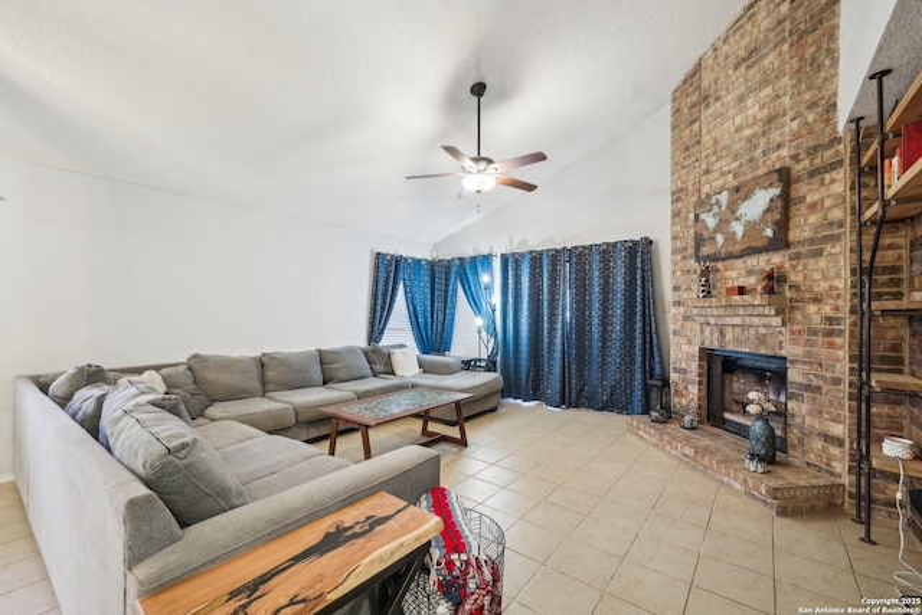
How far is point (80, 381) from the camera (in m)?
2.350
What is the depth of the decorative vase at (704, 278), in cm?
346.5
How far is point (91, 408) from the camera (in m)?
1.854
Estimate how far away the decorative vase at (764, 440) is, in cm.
271.5
